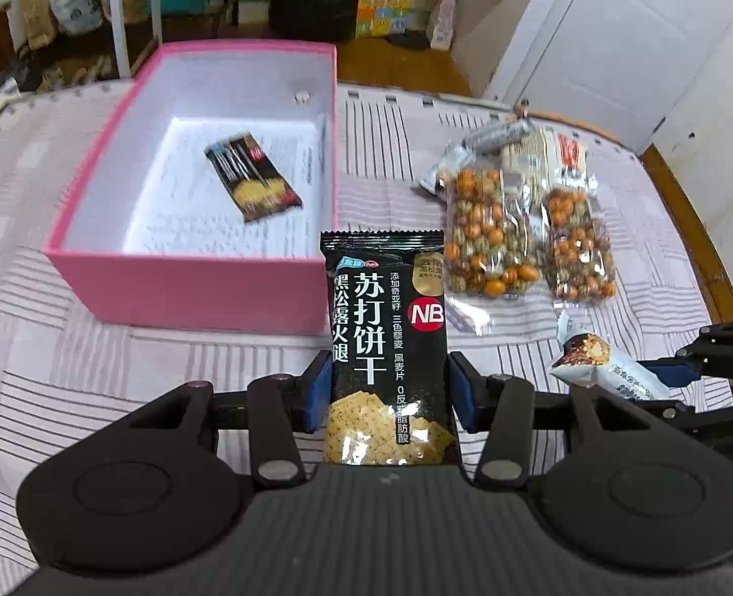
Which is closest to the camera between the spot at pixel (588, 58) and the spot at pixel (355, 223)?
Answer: The spot at pixel (355, 223)
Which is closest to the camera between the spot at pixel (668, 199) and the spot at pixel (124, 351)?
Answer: The spot at pixel (124, 351)
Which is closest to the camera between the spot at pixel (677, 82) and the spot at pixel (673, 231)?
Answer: The spot at pixel (673, 231)
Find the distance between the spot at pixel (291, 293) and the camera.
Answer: 24.6 cm
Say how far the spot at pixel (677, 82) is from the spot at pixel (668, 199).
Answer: 59.0 cm
